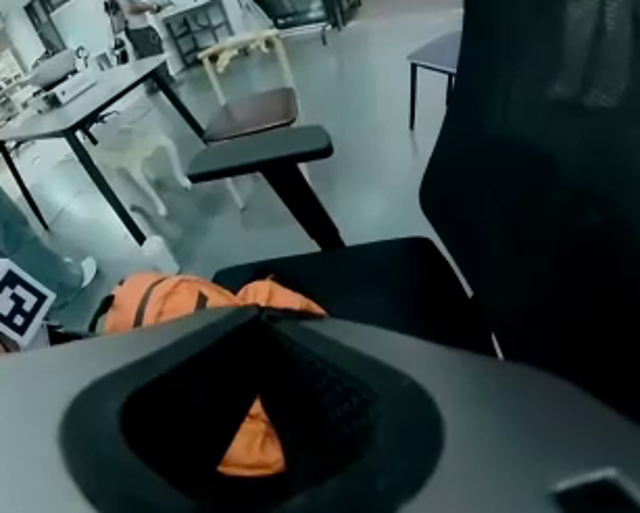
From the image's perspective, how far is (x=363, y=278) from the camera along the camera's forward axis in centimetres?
57.3

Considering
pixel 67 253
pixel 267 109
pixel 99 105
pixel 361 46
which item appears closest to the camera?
pixel 99 105

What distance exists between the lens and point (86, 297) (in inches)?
49.49

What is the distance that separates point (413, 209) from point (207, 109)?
1.953 metres

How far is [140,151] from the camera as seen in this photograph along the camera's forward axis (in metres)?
1.237

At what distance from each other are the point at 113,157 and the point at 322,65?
5.917ft

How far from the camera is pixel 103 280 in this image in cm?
129.6

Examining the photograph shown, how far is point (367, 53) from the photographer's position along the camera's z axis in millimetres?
2178

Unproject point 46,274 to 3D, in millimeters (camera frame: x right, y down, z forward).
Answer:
(-1157, 165, 1102)

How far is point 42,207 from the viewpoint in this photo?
5.938 feet

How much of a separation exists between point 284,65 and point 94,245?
1354 millimetres

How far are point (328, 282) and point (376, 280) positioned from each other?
83 millimetres

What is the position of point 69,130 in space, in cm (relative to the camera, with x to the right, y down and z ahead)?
(-82.0, -36.3, 77.0)

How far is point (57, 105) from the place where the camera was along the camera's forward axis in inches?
36.91

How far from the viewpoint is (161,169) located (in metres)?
1.693

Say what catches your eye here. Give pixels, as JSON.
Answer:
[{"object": "bag", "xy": [194, 299]}]

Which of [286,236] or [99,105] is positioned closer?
[99,105]
